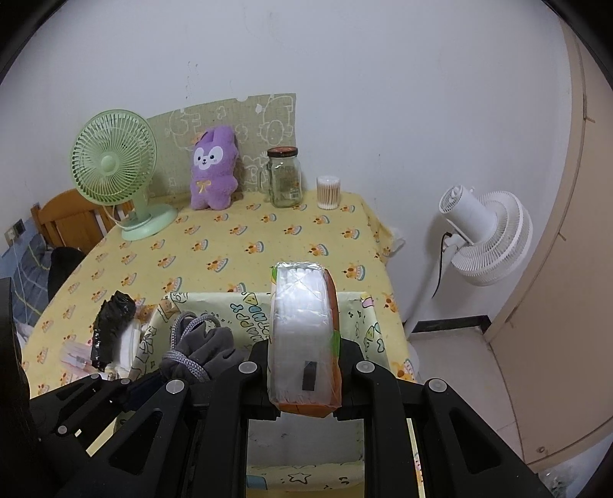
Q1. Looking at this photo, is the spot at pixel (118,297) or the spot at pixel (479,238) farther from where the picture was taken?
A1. the spot at pixel (479,238)

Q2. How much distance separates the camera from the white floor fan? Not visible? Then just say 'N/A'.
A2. Around 474 millimetres.

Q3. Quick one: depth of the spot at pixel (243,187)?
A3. Roughly 649 millimetres from the viewpoint.

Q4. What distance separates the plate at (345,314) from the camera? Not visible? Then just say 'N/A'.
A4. N/A

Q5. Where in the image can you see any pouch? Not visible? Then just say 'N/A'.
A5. (207,349)

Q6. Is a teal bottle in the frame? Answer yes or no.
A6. no

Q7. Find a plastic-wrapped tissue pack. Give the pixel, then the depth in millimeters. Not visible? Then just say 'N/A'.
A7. (301,337), 75 millimetres

